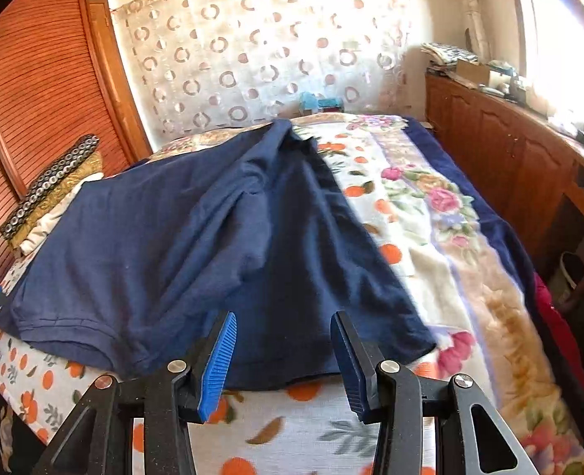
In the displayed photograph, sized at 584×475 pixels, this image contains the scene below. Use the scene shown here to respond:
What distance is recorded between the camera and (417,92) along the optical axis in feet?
5.489

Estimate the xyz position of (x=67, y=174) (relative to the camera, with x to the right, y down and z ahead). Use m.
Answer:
(-0.439, -0.134, 0.356)

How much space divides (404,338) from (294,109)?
210.9 cm

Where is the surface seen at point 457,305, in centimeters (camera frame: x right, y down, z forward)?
(32.5, 12.6, 41.9)

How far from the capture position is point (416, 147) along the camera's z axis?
94.3cm

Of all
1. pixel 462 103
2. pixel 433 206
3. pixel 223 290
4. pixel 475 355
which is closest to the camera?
pixel 223 290

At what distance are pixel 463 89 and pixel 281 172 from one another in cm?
163.2

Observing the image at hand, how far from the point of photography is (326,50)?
1579mm

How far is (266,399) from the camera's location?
0.136 meters

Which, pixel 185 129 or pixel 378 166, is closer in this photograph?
pixel 378 166

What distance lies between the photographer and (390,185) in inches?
29.43

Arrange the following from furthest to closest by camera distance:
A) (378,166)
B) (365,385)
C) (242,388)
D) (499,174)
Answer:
(499,174)
(378,166)
(242,388)
(365,385)

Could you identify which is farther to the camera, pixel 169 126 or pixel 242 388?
pixel 169 126

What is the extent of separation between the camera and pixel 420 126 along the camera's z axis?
3.703 feet

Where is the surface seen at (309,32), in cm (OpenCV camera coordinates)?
(14.2, -153.4, 148.8)

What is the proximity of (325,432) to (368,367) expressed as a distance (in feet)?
0.265

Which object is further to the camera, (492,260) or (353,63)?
(353,63)

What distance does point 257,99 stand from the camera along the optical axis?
1.882m

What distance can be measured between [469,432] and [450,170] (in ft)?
3.137

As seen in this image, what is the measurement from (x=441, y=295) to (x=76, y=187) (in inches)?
29.60

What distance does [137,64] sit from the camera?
62.46 inches

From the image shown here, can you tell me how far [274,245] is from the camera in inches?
7.87

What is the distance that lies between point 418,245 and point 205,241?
1.640 feet
